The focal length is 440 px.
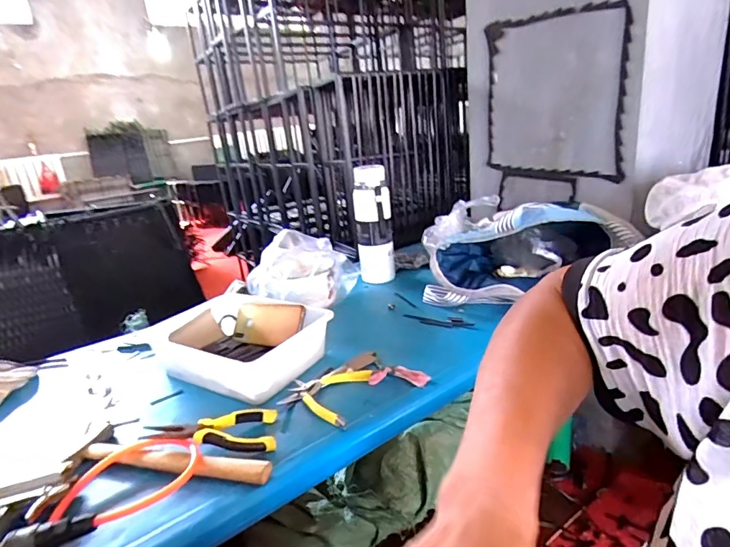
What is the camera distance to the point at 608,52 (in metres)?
0.90

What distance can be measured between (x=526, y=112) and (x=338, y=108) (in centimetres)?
59.9

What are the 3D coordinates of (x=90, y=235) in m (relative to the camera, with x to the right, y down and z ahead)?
(-1.200, -0.168, 1.927)

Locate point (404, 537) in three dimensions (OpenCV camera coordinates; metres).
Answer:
(0.087, 0.574, 0.959)

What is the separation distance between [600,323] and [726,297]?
0.241 feet

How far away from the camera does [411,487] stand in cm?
99.7

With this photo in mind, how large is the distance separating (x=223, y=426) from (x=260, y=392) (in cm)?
8.2

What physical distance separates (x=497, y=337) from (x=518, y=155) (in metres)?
0.95

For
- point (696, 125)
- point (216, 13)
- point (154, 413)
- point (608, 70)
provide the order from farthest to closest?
point (216, 13), point (696, 125), point (608, 70), point (154, 413)

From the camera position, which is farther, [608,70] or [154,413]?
[608,70]

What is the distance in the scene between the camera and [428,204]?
1904 mm

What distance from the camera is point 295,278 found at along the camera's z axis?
2.989 feet

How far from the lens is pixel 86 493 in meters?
0.51

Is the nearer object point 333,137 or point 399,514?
point 399,514

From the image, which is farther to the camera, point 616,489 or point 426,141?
point 426,141

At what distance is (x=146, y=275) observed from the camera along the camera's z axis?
78.11 inches

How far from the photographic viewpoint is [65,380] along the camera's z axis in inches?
30.08

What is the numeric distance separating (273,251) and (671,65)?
938mm

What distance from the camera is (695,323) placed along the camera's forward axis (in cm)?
23.1

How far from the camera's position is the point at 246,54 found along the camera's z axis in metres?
2.00

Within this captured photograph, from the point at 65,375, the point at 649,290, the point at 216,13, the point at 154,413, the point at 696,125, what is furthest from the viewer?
the point at 216,13

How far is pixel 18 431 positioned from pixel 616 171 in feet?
3.91

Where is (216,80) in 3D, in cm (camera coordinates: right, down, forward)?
(-80.1, -104.2, 238.2)
